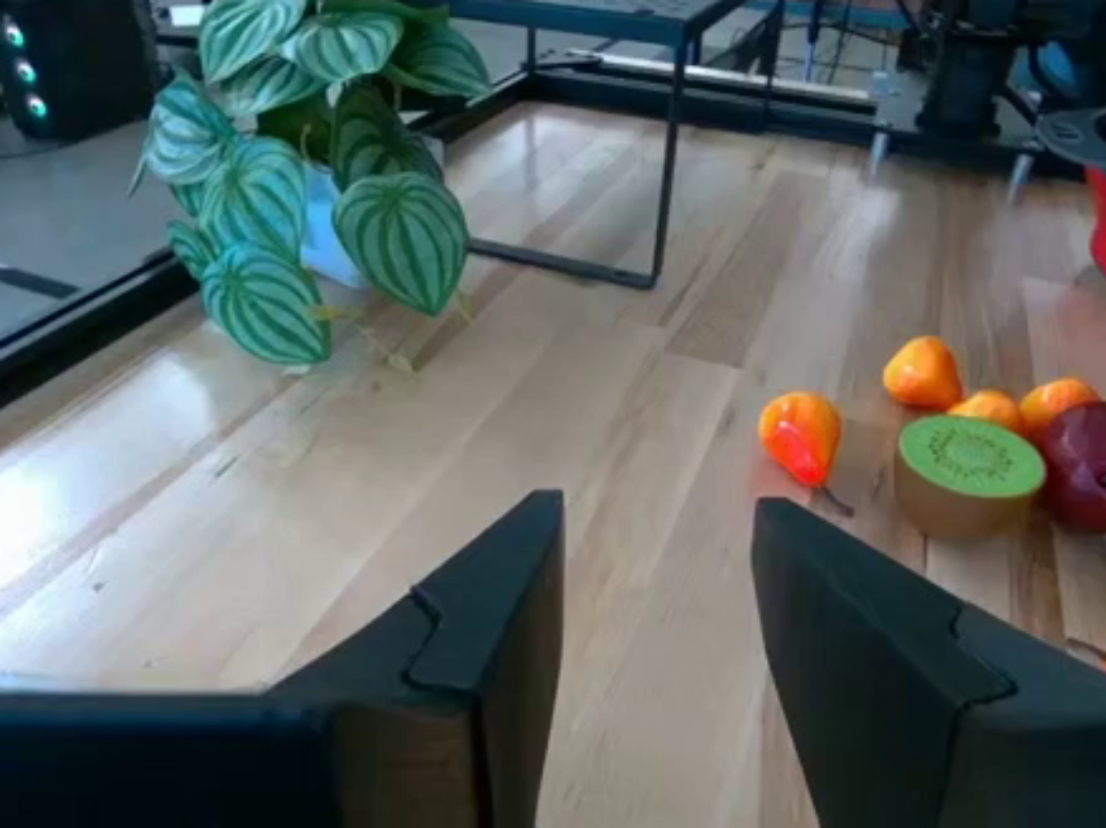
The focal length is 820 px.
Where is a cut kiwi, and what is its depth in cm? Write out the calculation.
Location: (968, 475)
Edges: (895, 475), (1044, 475)
Span in pixels = 1044 − 895 = 149 px
Real span ≈ 4.9 cm
Distance from the camera = focal length × real span ÷ span in pixels = 820 × 4.9 ÷ 149 = 27.0 cm
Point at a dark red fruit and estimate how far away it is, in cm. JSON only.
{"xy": [1102, 445], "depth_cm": 28.6}
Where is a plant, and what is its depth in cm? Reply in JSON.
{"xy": [316, 54], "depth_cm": 35.6}
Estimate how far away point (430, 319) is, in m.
0.41
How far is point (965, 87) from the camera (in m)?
0.63
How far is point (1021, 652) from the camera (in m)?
0.07
